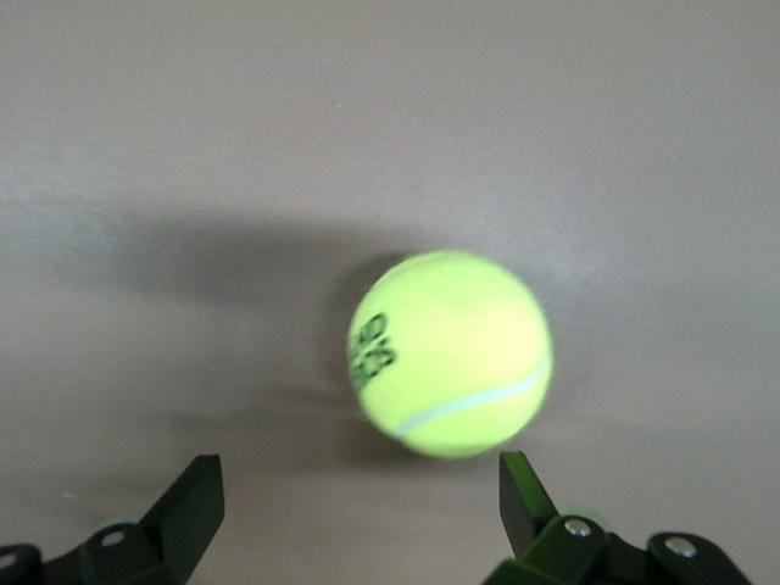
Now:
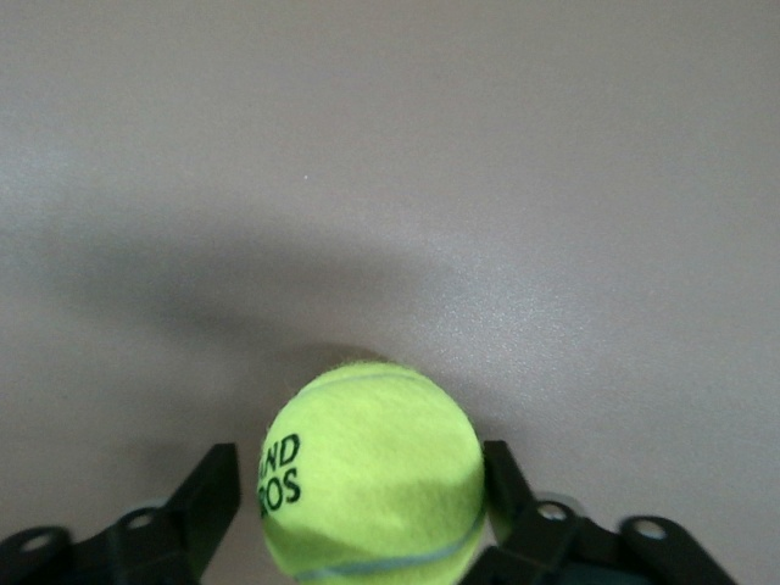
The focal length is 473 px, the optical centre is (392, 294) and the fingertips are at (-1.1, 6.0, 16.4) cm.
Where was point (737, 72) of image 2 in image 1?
out of view
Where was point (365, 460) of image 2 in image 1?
[445, 319]
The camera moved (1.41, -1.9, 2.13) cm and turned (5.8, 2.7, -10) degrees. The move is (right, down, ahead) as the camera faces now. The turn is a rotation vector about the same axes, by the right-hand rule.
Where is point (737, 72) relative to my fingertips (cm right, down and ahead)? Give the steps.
In image 1: out of view, so can't triangulate
Depth ~ 18.7 cm
Right of the camera ~ 13.8 cm
Down from the camera ~ -8.9 cm
From the fingertips = (right, down, depth) - fingertips = (13.8, -8.9, 18.7) - (-1.1, 6.0, 16.4) = (14.9, -14.9, 2.3) cm
Between the fingers? no
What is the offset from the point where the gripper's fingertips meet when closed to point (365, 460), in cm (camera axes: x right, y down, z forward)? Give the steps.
In image 1: (445, 319)
Lens distortion: small
Corrected for the turn = (445, 319) rotated by (-5.8, -2.7, 10) degrees = (414, 374)
Disparity in y = 374 - 460 = -86 px
Pixels from centre = 374 - 294 = 80 px
Depth = (focal length * move down - pixels from centre * move ahead) / disparity = (473 * (-1.9) - 80 * 2.13) / (-86) = (-898.7 - 170.4) / (-86) = -1069.1 / (-86) = 12.4 cm
Right of the camera = (x - centre x) * depth / focal length = (365 - 392) * 12.4 / 473 = -0.7 cm
Down from the camera = (y - centre y) * depth / focal length = (460 - 294) * 12.4 / 473 = 4.4 cm
From the fingertips = (right, down, depth) - fingertips = (-0.7, 4.4, 12.4) - (-1.1, 6.0, 16.4) = (0.4, -1.6, -4.0) cm
Between the fingers? no
